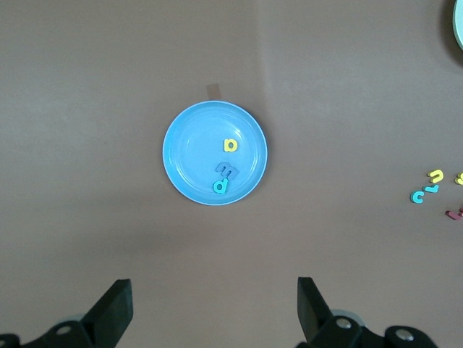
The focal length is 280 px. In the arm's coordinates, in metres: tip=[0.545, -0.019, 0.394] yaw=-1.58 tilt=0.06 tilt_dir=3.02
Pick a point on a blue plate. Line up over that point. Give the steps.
Blue plate: pixel (193, 148)
Spot straight below the gripper: (229, 178)
Gap right in the picture: about -0.069 m
Gap up in the picture: about 0.061 m
Picture right, in the arm's axes = (cos(yaw), sin(yaw)) = (cos(-1.58), sin(-1.58)) = (-0.009, -1.000)
Picture up, in the arm's axes = (-sin(yaw), cos(yaw)) = (1.000, -0.009)
Move = gap right * picture right + gap up * picture up = -0.069 * (-0.009, -1.000) + 0.061 * (1.000, -0.009) = (0.062, 0.068) m
Target = tip + move = (0.545, -0.019) + (0.062, 0.068) = (0.607, 0.049) m
Distance to move = sqrt(0.062^2 + 0.068^2) = 0.092 m
Lined up to begin with (within 0.02 m)? 0.092 >= 0.02, so no
